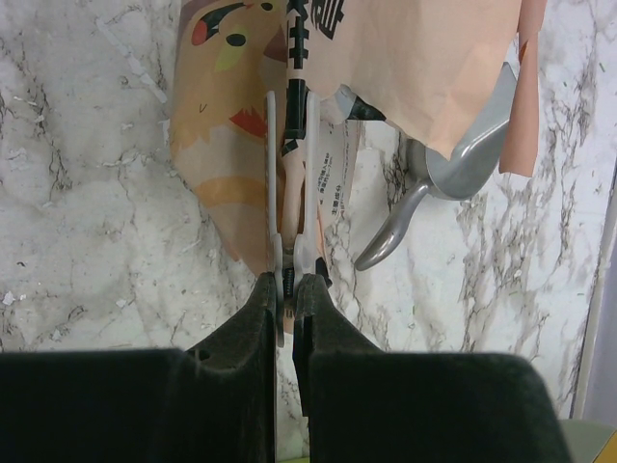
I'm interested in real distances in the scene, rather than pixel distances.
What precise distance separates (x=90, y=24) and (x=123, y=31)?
0.020m

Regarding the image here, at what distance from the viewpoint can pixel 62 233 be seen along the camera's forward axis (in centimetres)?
25.4

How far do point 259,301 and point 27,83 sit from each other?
0.235 m

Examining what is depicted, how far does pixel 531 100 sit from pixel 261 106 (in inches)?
4.87

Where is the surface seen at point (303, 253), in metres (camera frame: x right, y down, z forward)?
(-0.003, 0.007, 0.141)

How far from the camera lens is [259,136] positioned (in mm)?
175

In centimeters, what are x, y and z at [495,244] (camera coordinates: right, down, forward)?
(20.0, 1.2, 40.9)

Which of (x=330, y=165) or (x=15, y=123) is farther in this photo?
(x=15, y=123)

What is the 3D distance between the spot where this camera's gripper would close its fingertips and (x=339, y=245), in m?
0.190

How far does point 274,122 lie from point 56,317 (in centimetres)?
22.2

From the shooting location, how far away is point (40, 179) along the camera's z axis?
245mm

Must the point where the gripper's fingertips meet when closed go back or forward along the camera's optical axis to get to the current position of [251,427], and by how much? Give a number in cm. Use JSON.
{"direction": "back", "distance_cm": 8.9}

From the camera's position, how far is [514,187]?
408 millimetres

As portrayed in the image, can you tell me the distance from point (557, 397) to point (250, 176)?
53.1 cm

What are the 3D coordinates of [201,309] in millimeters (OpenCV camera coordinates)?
(-86, 59, 297)

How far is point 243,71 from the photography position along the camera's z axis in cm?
17.4

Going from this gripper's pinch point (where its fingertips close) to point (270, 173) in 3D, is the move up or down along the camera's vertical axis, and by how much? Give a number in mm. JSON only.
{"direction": "up", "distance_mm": 42}

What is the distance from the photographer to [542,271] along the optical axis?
44.5 centimetres

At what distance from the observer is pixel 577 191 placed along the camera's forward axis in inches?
17.72

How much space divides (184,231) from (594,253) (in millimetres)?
498

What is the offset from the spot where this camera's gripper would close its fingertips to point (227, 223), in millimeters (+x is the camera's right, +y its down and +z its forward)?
(-34, -23, 39)

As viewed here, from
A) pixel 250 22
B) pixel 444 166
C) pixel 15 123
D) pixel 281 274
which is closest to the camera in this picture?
pixel 281 274

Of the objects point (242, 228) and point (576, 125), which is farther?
point (576, 125)

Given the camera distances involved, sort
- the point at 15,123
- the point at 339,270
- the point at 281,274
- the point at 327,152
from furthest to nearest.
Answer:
the point at 339,270
the point at 15,123
the point at 327,152
the point at 281,274

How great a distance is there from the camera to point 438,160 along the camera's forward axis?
1.180 ft

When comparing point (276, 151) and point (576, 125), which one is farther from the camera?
point (576, 125)

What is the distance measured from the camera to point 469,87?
16.7 cm
